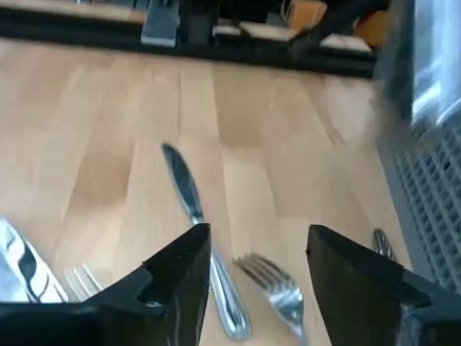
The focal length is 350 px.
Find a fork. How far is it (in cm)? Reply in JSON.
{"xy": [273, 283], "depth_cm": 25.9}
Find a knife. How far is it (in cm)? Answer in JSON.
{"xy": [188, 193], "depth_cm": 32.3}
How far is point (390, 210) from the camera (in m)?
0.35
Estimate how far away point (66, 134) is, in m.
0.36
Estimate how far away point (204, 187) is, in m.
0.34
